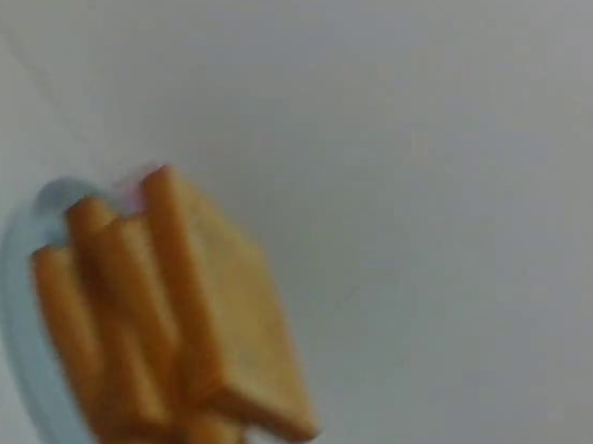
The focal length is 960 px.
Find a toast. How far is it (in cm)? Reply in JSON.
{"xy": [240, 365], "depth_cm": 42.8}
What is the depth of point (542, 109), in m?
0.558
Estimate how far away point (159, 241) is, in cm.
45.0
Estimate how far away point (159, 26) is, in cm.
55.1
